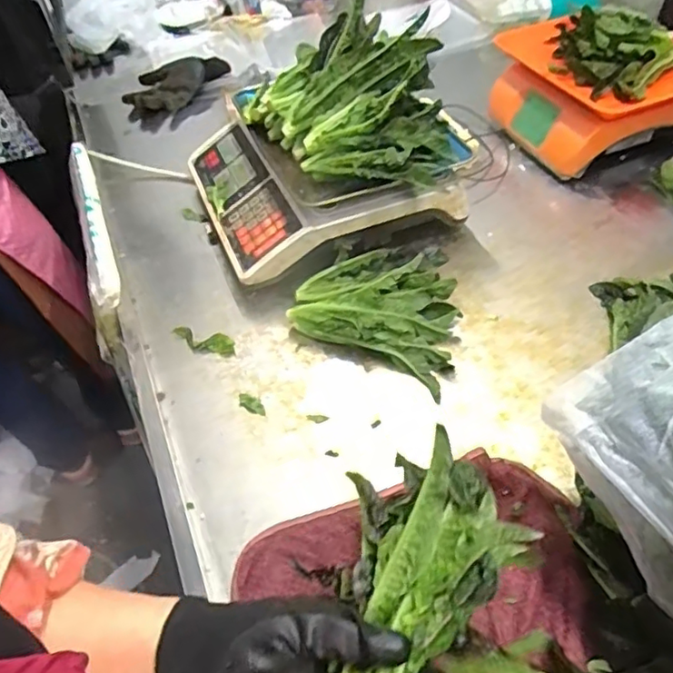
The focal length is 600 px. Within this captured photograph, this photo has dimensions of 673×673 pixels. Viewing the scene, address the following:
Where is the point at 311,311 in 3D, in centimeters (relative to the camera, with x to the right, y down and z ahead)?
(-2.8, -2.9, 68.6)

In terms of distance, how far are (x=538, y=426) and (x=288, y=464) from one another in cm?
25.5

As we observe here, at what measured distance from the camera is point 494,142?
3.128 ft

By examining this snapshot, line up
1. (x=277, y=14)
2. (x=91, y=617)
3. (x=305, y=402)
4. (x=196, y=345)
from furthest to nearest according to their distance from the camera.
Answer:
(x=277, y=14)
(x=196, y=345)
(x=305, y=402)
(x=91, y=617)

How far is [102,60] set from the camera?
4.143ft

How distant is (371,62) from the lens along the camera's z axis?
2.348 ft

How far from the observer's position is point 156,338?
28.53 inches

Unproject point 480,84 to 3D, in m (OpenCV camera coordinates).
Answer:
(0.307, -0.536, 1.273)

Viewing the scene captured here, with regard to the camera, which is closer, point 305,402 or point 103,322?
point 305,402

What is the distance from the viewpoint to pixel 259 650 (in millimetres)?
337

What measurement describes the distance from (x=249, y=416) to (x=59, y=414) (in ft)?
3.18

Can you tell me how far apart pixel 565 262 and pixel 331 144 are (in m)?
0.33

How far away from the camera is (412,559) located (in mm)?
354

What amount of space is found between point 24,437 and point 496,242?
46.24 inches

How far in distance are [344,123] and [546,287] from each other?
31.4cm

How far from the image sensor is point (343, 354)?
691 mm

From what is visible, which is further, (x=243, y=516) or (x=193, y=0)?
(x=193, y=0)

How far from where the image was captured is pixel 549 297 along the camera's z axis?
71.5 centimetres

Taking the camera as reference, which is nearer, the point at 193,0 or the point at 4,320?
the point at 4,320

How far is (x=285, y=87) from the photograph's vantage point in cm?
77.1

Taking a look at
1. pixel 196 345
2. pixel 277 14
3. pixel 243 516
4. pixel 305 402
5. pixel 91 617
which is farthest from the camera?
pixel 277 14

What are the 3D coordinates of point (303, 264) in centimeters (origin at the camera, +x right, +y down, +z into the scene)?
(-4.1, -9.0, 75.0)

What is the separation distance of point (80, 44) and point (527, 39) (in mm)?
909
